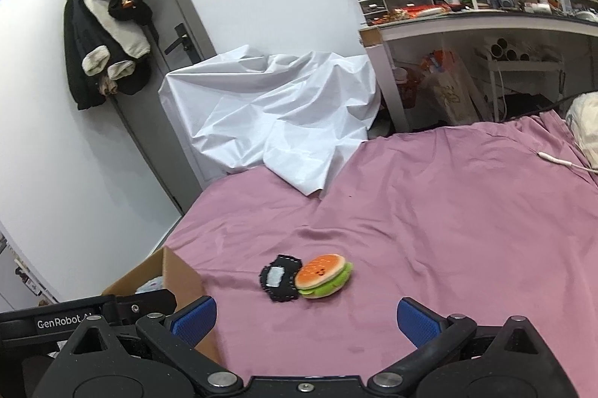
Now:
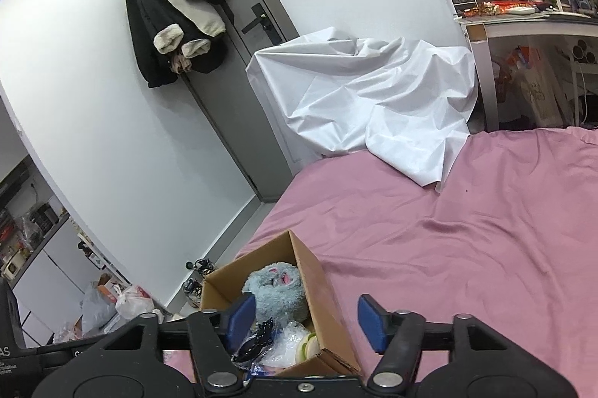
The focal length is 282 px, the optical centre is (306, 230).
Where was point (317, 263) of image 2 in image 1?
[196, 277]
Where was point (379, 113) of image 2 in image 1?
[279, 127]
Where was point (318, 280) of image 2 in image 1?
[188, 294]
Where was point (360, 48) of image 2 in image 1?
[269, 64]
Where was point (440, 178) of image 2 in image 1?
[322, 186]
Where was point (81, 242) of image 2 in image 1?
[18, 268]
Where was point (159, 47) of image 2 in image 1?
[87, 69]
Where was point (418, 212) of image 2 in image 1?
[298, 221]
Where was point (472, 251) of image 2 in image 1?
[345, 257]
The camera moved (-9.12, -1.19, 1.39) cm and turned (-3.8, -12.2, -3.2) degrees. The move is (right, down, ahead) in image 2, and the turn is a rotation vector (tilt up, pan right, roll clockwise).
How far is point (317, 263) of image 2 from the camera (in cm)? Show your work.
Same point in image 1: (196, 277)
Lens distortion: too large to triangulate
Estimated depth: about 38.4 cm
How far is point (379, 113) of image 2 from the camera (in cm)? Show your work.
Same point in image 1: (279, 127)
Lens distortion: too large to triangulate
Estimated depth: about 64.5 cm
